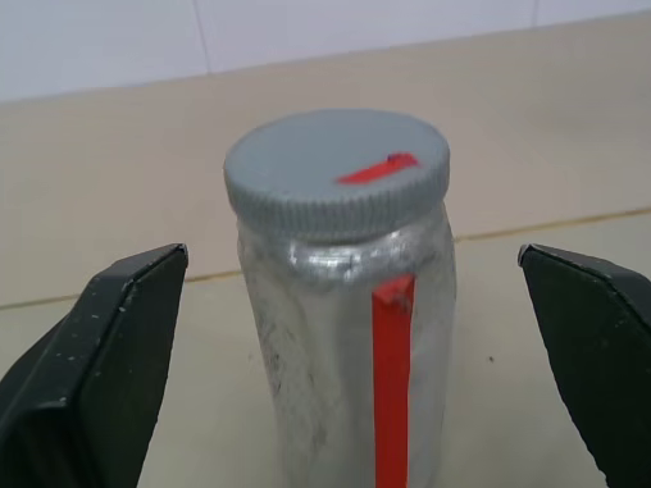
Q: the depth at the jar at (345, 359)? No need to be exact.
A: 4 inches
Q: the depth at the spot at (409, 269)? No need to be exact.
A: 4 inches
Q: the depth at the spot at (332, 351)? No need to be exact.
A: 4 inches
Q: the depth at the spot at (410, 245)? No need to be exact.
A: 4 inches
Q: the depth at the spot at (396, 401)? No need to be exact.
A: 5 inches
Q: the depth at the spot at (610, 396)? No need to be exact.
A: 3 inches
